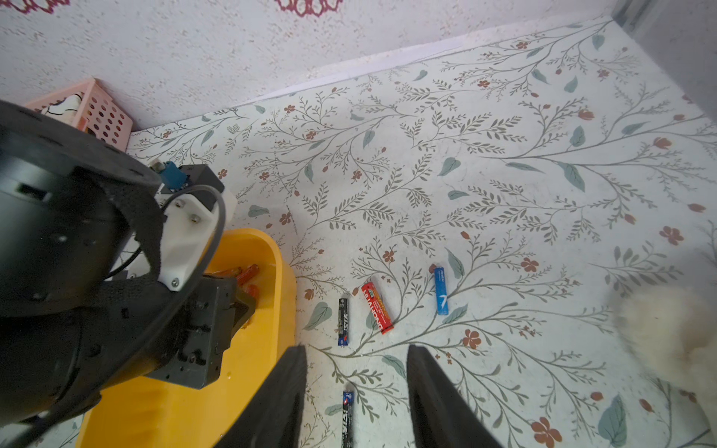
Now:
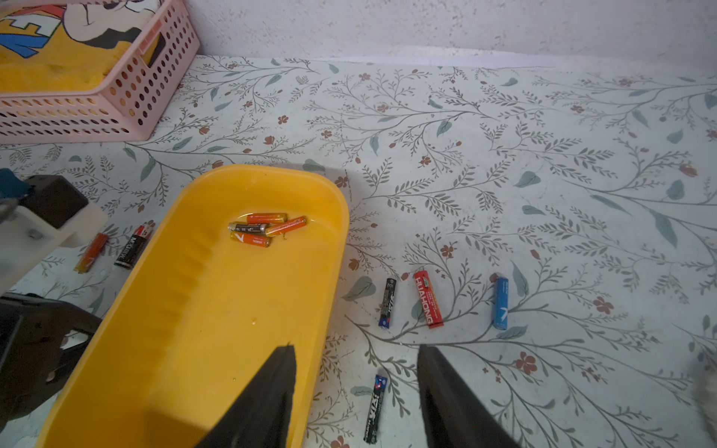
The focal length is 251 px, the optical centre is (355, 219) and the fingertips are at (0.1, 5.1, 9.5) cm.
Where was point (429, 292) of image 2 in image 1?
[375, 301]
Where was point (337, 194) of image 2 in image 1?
[266, 240]
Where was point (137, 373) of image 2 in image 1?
out of view
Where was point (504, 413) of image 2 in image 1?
[459, 391]
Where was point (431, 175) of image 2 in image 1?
[364, 187]
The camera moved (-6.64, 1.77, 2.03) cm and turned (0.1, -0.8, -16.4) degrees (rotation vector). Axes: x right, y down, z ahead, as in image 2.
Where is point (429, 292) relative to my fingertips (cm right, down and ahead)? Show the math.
Match in image 1: (375, 301)
Lens distortion: small
Corrected for the turn = (375, 301) rotated by (-0.1, 0.8, 16.4) degrees = (354, 304)
Disparity in x = 354 − 429 = -75 px
Pixels from centre = 354 − 355 = -1 px
Depth = (focal length × move right − pixels from centre × move ahead) / disparity = (251 × (-6.64) − (-1) × 2.03) / (-75) = (-1666.64 − (-2.03)) / (-75) = -1664.61 / (-75) = 22.2 cm
Right of the camera ≈ 6.6 cm
Down from the camera ≈ 6.0 cm
Offset = (right, down, depth) − fingertips = (6.6, 6.0, 22.2) − (0.1, 5.1, 9.5) = (6.5, 0.9, 12.7) cm
Would closing now pinch that exact spot? no
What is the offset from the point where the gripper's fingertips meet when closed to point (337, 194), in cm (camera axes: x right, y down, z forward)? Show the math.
Match in image 1: (266, 240)
Lens distortion: small
Corrected for the turn = (266, 240) rotated by (-0.1, 0.8, 16.4) degrees = (268, 215)
Disparity in x = 268 − 337 = -69 px
Pixels from centre = 268 − 355 = -87 px
Depth = (focal length × move right − pixels from centre × move ahead) / disparity = (251 × (-6.64) − (-87) × 2.03) / (-69) = (-1666.64 − (-176.61)) / (-69) = -1490.03 / (-69) = 21.6 cm
Right of the camera ≈ -1.6 cm
Down from the camera ≈ -2.0 cm
Offset = (right, down, depth) − fingertips = (-1.6, -2.0, 21.6) − (0.1, 5.1, 9.5) = (-1.7, -7.1, 12.1) cm
Would closing now pinch that exact spot? no
